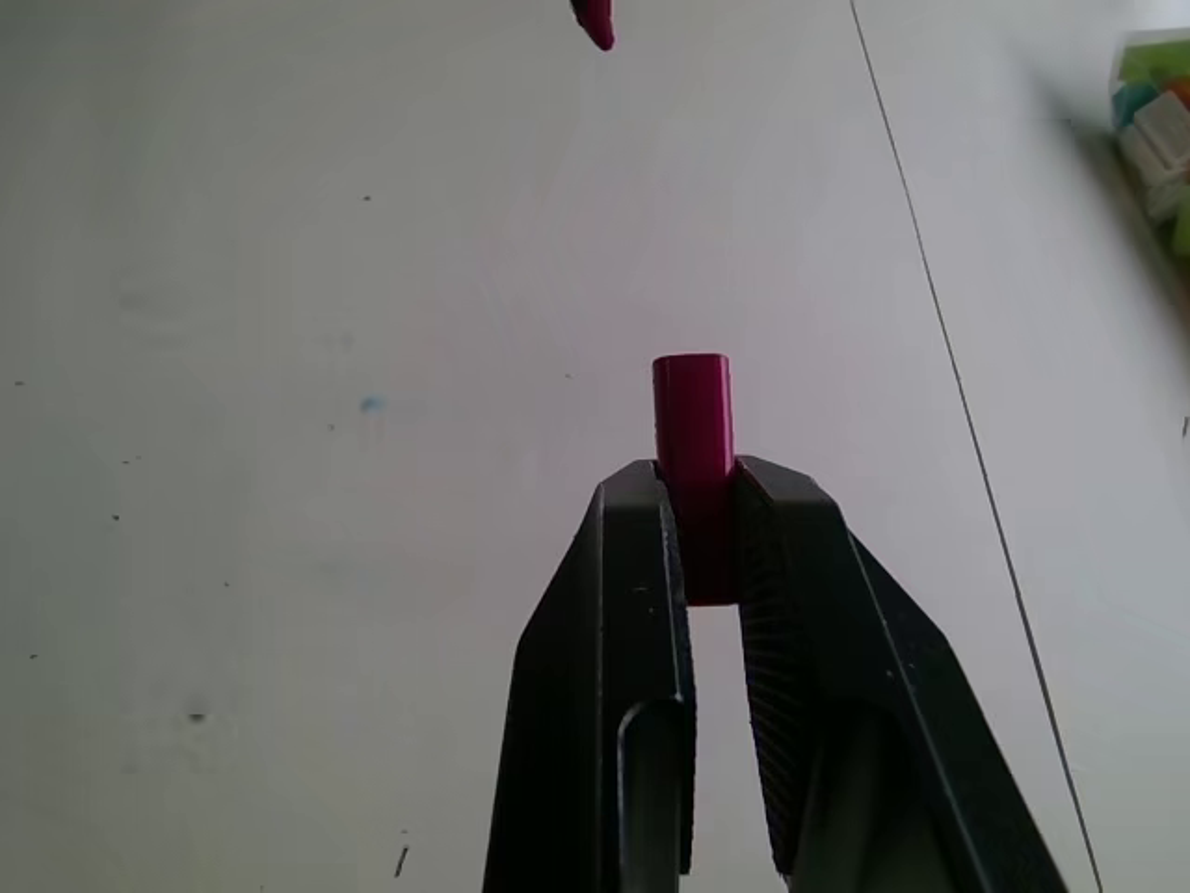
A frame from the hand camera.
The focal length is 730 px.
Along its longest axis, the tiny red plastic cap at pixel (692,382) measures 32 mm.
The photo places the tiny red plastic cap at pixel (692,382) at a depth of 95 mm.
